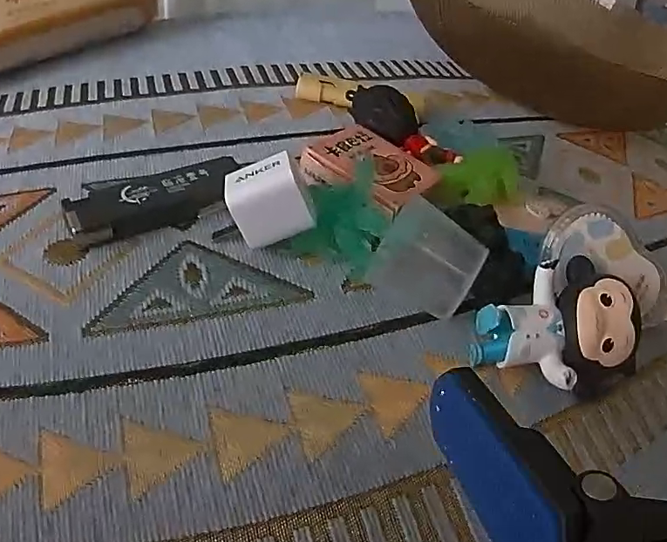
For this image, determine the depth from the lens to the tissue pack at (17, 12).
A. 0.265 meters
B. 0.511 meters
A
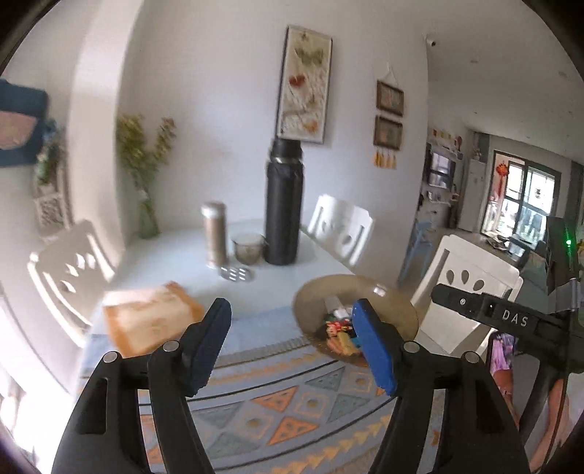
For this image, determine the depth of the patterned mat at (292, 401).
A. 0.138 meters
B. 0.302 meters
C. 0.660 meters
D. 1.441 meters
B
